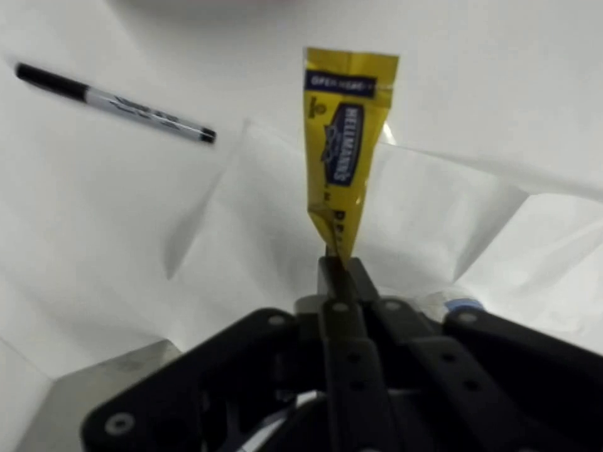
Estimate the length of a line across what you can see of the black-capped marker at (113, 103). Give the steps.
True span ≈ 14.6 cm
Endpoints: (14, 69), (215, 139)
Span in pixels = sqrt((215 - 14)^2 + (139 - 69)^2) = 213 px
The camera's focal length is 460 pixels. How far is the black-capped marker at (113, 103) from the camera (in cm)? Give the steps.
Distance from the camera = focal length * true span / span in pixels = 460 * 14.6 / 213 = 31.5 cm
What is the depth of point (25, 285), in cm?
43.0
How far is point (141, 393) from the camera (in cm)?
9.3
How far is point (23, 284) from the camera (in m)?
0.429
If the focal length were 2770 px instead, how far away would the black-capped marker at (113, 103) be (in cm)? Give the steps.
Distance from the camera = focal length * true span / span in pixels = 2770 * 14.6 / 213 = 189.9 cm
